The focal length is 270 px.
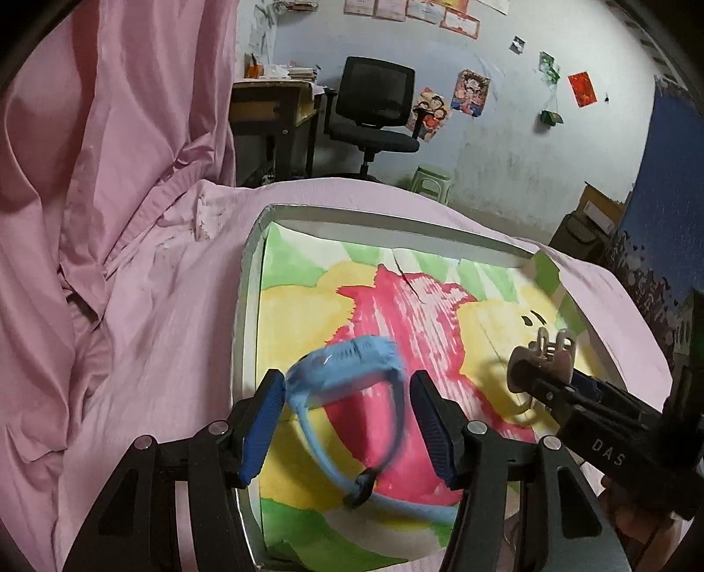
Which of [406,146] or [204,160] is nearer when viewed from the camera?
[204,160]

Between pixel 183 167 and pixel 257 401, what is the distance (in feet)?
2.26

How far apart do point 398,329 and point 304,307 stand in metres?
0.07

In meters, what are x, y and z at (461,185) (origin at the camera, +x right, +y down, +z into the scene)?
(0.917, -0.979, 1.889)

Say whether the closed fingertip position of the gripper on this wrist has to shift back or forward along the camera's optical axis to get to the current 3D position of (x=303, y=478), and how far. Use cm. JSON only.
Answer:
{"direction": "back", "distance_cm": 2.3}

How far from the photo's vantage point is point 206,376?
0.458ft

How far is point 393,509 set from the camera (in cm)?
9.9

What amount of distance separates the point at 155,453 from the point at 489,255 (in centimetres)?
35.4

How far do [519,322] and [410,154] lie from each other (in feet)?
6.26

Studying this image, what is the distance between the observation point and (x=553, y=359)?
13.8cm

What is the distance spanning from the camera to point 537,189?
182.2 centimetres

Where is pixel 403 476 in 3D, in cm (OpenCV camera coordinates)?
(2.9, 8.7, 11.8)

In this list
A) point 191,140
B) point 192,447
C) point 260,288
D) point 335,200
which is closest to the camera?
point 192,447

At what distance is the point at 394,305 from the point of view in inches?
8.19

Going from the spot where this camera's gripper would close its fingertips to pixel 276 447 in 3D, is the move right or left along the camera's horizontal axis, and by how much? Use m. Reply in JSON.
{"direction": "left", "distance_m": 0.035}

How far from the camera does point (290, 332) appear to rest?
0.549 ft

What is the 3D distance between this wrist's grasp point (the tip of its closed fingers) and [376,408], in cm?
3.2

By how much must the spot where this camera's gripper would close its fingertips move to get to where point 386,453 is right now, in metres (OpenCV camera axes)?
(0.020, 0.041, -0.006)

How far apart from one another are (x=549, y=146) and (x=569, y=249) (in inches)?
48.51

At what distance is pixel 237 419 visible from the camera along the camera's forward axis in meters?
0.08

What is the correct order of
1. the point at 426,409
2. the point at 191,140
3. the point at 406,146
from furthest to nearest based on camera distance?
1. the point at 406,146
2. the point at 191,140
3. the point at 426,409

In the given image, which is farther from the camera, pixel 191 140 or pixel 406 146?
pixel 406 146

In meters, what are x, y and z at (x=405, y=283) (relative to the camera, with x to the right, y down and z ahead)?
(0.051, -0.021, 0.233)

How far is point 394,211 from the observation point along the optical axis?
35.7cm

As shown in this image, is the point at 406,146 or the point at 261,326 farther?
the point at 406,146

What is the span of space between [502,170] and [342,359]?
2367 mm

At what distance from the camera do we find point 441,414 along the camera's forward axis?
0.08 m
